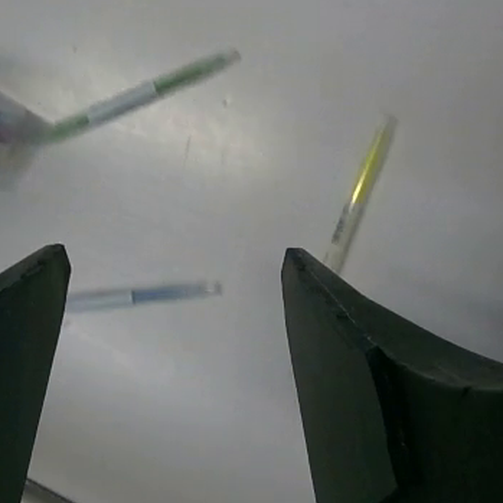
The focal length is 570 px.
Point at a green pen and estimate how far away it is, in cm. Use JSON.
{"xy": [139, 97], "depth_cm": 35.8}
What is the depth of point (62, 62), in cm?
37.1
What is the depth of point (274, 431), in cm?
33.5
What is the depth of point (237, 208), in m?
0.343
